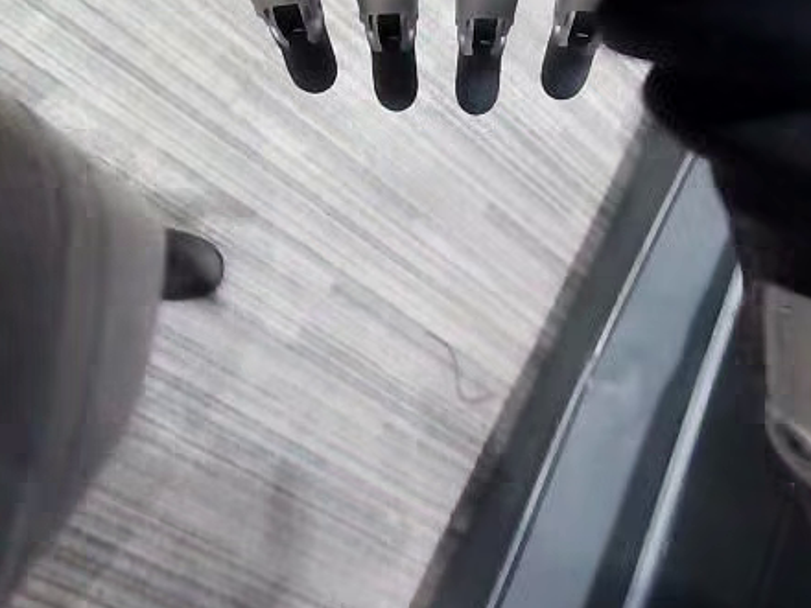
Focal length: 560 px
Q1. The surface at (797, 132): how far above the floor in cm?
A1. Its height is 57 cm.

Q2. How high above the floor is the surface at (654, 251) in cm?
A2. Its height is 13 cm.

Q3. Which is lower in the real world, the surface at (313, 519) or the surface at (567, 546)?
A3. The surface at (313, 519) is lower.

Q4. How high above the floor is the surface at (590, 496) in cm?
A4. It's 14 cm up.

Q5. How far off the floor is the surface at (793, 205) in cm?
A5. It's 57 cm up.

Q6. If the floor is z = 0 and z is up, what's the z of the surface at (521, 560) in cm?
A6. Its height is 14 cm.

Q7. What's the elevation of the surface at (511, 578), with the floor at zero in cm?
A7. It's 14 cm up.

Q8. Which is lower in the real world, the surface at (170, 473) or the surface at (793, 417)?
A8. The surface at (170, 473) is lower.

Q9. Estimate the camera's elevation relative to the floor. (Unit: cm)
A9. It's 61 cm up.

